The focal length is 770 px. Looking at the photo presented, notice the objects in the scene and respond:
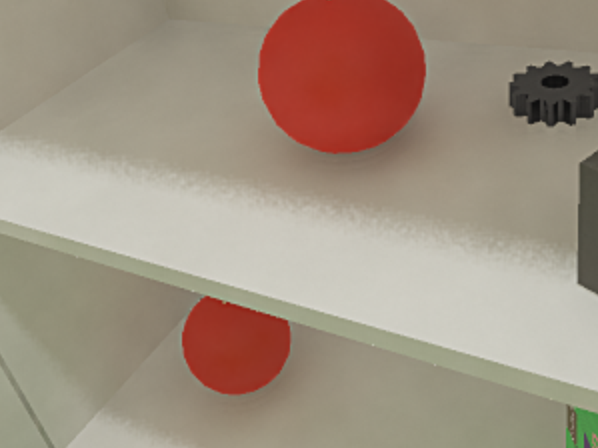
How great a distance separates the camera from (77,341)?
526 mm

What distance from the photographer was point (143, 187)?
36.5cm

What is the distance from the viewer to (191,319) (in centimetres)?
52.4

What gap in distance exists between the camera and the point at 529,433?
0.476 metres

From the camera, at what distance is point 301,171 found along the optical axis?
35.1 cm

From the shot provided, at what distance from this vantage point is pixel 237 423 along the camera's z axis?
52.6 cm

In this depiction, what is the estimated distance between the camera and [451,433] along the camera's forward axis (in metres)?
0.487

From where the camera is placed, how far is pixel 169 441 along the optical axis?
0.526 m
